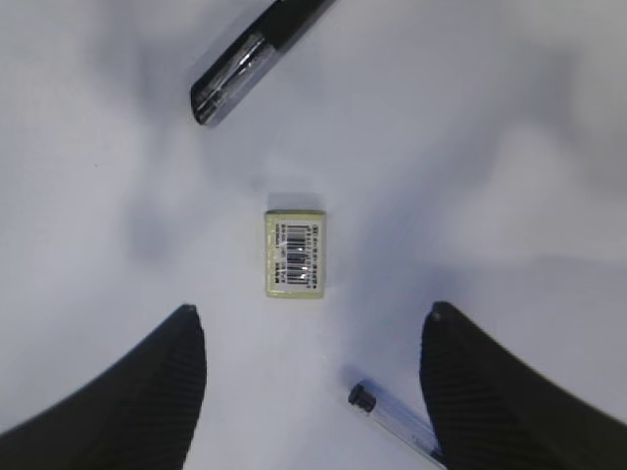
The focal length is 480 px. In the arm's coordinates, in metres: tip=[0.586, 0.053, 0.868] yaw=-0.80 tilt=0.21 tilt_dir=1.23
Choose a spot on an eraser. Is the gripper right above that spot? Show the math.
Eraser: at (295, 253)
Going straight down, the gripper lands at: (322, 250)
Gap right in the image: about -0.009 m
Gap up in the image: about -0.001 m
Image right, in the arm's axes = (cos(yaw), sin(yaw)) = (cos(-0.80), sin(-0.80)) = (0.697, -0.717)
Image up, in the arm's axes = (-sin(yaw), cos(yaw)) = (0.717, 0.697)
Move = gap right * image right + gap up * image up = -0.009 * (0.697, -0.717) + (-0.001) * (0.717, 0.697) = (-0.007, 0.006) m
Target = tip + move = (0.586, 0.053) + (-0.007, 0.006) = (0.579, 0.059) m
Distance to move = sqrt((-0.007)^2 + 0.006^2) = 0.009 m
Lined up (within 0.02 m)? 0.009 < 0.02, so yes
